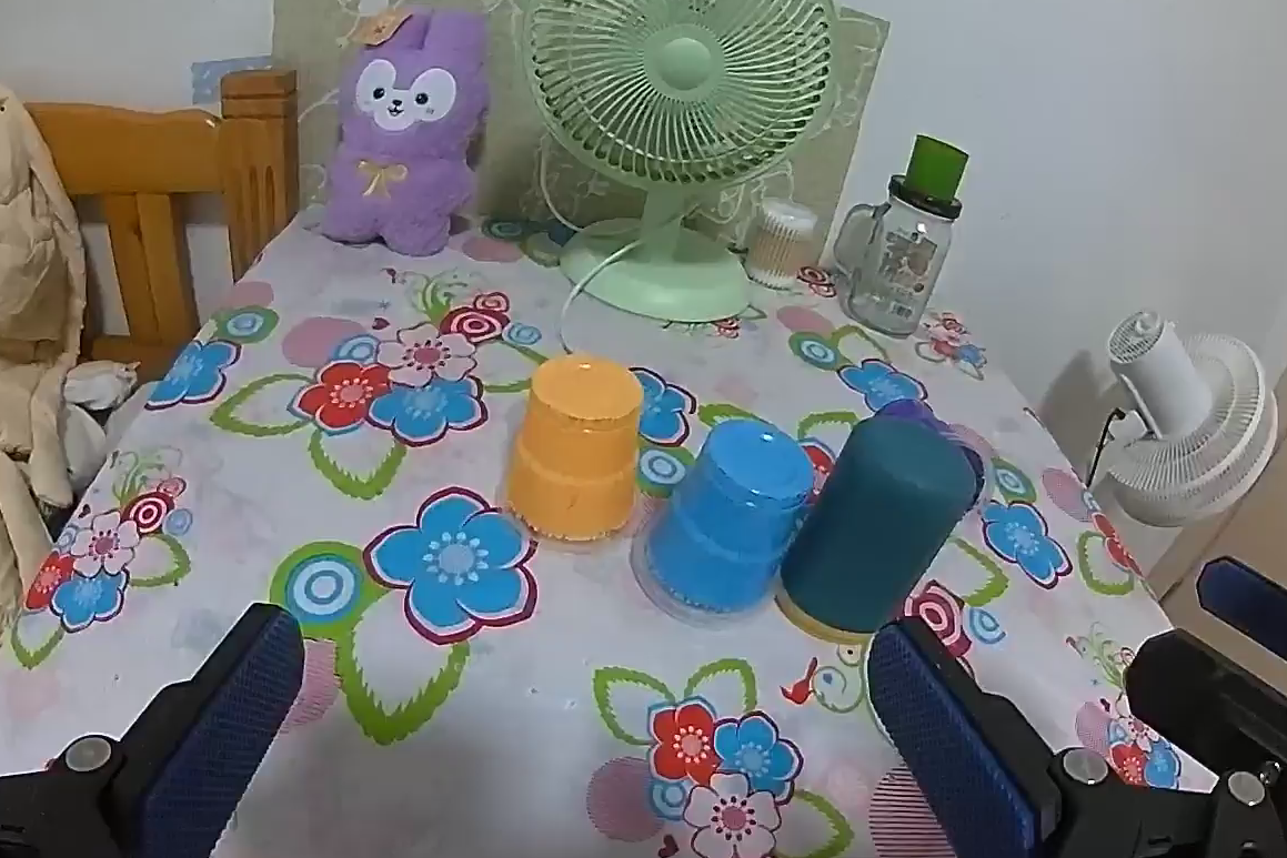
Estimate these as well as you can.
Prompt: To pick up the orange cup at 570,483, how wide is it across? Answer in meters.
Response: 0.058 meters

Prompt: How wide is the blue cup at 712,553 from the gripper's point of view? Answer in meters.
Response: 0.060 meters

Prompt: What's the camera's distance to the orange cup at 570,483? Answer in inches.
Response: 12.8 inches

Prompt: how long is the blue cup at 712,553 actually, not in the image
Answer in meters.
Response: 0.099 meters

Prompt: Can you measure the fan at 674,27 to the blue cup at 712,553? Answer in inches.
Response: 12.7 inches

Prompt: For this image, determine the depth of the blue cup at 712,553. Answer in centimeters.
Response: 30.3 centimeters

